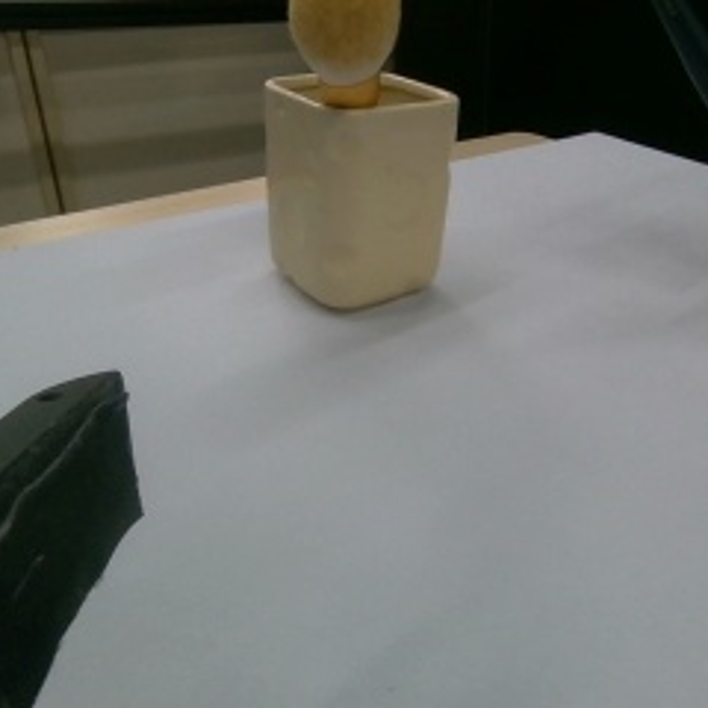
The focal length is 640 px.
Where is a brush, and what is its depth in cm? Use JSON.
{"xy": [343, 30], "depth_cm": 24.5}
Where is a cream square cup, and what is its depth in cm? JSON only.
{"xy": [355, 157], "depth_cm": 30.0}
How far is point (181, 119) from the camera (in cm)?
154.2
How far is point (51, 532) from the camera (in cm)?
7.1
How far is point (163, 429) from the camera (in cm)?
26.5
